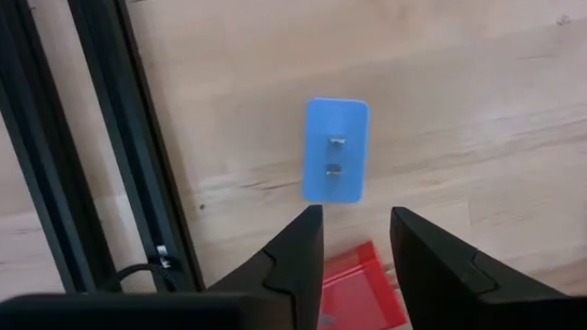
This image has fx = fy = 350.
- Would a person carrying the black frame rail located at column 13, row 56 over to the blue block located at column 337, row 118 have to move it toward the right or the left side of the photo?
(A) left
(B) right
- (B) right
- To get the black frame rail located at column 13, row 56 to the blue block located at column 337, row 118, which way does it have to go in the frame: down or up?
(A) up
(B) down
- (B) down
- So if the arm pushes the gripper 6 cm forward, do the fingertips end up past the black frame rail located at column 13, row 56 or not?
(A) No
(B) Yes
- (A) No
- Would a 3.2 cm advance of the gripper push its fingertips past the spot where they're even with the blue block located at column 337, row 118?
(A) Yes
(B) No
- (B) No
